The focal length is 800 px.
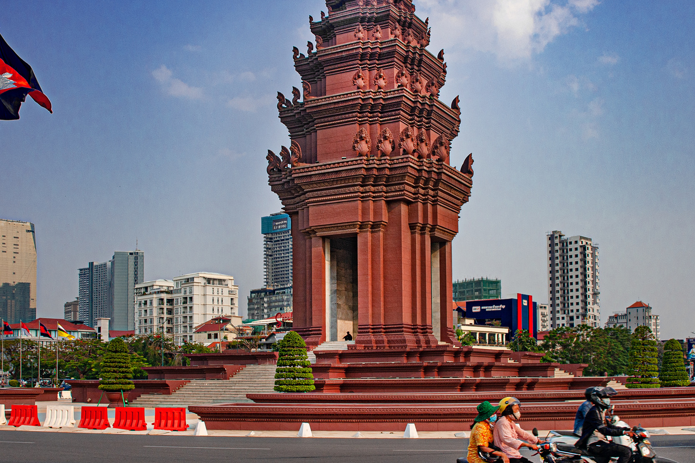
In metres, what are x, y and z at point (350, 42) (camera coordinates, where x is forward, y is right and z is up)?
(45.33, 0.19, 10.69)

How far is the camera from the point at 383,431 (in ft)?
83.2

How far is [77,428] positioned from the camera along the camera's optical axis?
91.6 ft

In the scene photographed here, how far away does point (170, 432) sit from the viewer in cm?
2593

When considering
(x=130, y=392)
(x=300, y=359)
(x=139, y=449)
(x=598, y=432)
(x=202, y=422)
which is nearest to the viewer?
(x=598, y=432)

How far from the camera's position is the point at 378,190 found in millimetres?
42876

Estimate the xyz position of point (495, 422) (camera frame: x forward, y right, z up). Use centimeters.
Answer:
(1157, 215, -277)

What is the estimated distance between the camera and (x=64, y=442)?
22.6 meters

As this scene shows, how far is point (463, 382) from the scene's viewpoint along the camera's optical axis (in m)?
31.1

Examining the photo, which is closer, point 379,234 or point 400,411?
point 400,411

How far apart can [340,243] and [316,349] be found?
7.96 meters

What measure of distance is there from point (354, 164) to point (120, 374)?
15.8m

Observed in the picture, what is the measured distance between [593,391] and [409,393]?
55.9ft

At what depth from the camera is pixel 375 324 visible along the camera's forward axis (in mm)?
42233

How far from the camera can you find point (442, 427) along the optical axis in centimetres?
2514

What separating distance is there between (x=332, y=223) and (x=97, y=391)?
1478 cm

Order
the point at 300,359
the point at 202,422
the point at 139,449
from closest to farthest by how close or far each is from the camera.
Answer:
the point at 139,449 < the point at 202,422 < the point at 300,359

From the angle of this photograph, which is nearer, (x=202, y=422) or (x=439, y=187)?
(x=202, y=422)

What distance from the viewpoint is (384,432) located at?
82.8 feet

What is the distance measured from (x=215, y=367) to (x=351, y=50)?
18891 mm

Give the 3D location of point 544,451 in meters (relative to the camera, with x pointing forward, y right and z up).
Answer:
(11.26, 2.79, -3.11)

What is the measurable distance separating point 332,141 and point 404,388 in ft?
56.6

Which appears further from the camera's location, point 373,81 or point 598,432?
point 373,81
